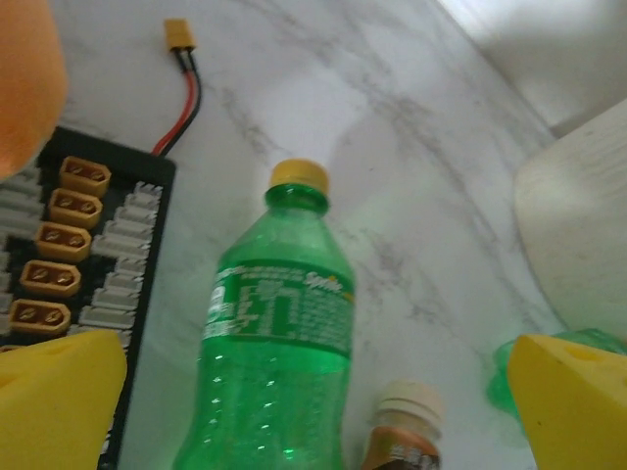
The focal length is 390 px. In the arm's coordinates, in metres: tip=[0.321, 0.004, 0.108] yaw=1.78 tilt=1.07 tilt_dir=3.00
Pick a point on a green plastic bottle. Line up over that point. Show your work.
Green plastic bottle: at (275, 359)
Going straight down, the gripper lands at: (246, 368)
Offset right in the image ≈ 0.008 m
Offset up in the image ≈ 0.002 m
Image right, in the arm's axes = (cos(yaw), sin(yaw)) = (cos(1.78), sin(1.78)) = (-0.208, 0.978)
Image up, in the arm's axes = (-sin(yaw), cos(yaw)) = (-0.978, -0.208)
Move = offset right × image right + offset up × image up = 0.008 × (-0.208, 0.978) + 0.002 × (-0.978, -0.208) = (-0.004, 0.007) m
New position = tip + move = (0.321, 0.004) + (-0.004, 0.007) = (0.317, 0.011) m
Length of the move = √((-0.004)² + 0.007²) = 0.008 m
Already lined up (within 0.02 m)? 0.008 < 0.02, so yes
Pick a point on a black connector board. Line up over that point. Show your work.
Black connector board: at (112, 298)
Going straight down, the gripper lands at: (246, 368)
Offset right in the image ≈ -0.043 m
Offset up in the image ≈ 0.024 m
Image right, in the arm's axes = (cos(yaw), sin(yaw)) = (cos(1.78), sin(1.78)) = (-0.208, 0.978)
Image up, in the arm's axes = (-sin(yaw), cos(yaw)) = (-0.978, -0.208)
Move = offset right × image right + offset up × image up = -0.043 × (-0.208, 0.978) + 0.024 × (-0.978, -0.208) = (-0.015, -0.047) m
New position = tip + move = (0.321, 0.004) + (-0.015, -0.047) = (0.306, -0.043) m
Length of the move = √((-0.015)² + (-0.047)²) = 0.049 m
Already lined up (within 0.02 m)? 0.049 ≥ 0.02, so no
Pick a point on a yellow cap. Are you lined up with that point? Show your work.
Yellow cap: at (295, 170)
Going straight down, the gripper lands at: (246, 368)
Offset right in the image ≈ 0.019 m
Offset up in the image ≈ 0.091 m
Image right, in the arm's axes = (cos(yaw), sin(yaw)) = (cos(1.78), sin(1.78)) = (-0.208, 0.978)
Image up, in the arm's axes = (-sin(yaw), cos(yaw)) = (-0.978, -0.208)
Move = offset right × image right + offset up × image up = 0.019 × (-0.208, 0.978) + 0.091 × (-0.978, -0.208) = (-0.093, 0.000) m
New position = tip + move = (0.321, 0.004) + (-0.093, 0.000) = (0.228, 0.004) m
Length of the move = √((-0.093)² + 0.000²) = 0.093 m
Lined up (within 0.02 m)? 0.093 ≥ 0.02, so no
